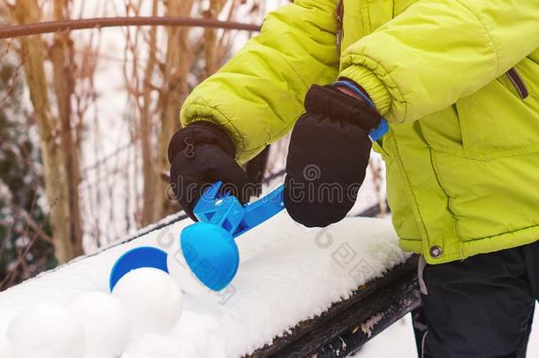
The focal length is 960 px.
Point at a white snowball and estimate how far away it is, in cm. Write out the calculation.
Location: (150, 300)
Opposite edges: (128, 272), (171, 328)
Size in the image = √((171 − 128)² + (328 − 272)²) = 71 px
Physical size ≈ 7.0 cm
Distance from the camera = focal length × physical size ÷ size in the image = 960 × 7.0 ÷ 71 = 94.6 cm
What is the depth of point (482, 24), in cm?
96.2
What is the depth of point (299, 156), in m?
0.97
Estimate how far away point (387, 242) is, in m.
1.26
